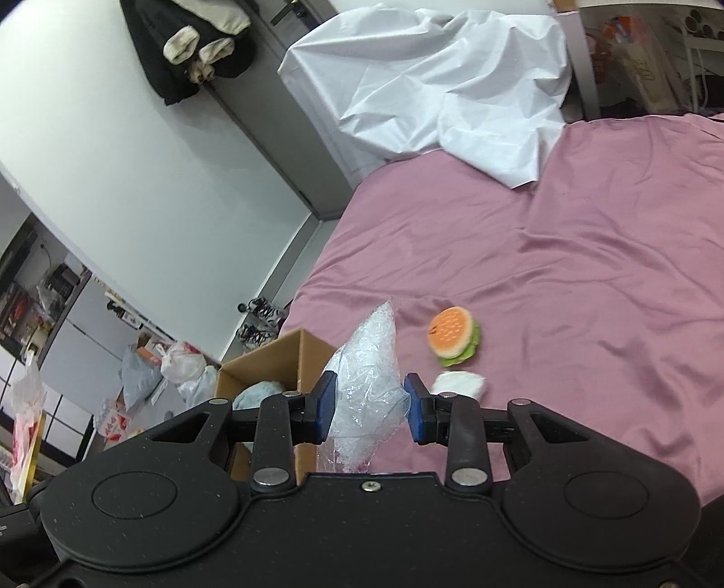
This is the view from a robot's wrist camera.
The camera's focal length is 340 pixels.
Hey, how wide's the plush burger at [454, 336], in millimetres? 51 mm
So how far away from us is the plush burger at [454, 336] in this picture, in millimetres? 314 mm
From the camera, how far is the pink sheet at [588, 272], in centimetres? 29.2 cm
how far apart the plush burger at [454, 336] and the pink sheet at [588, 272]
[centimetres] 15.7 cm
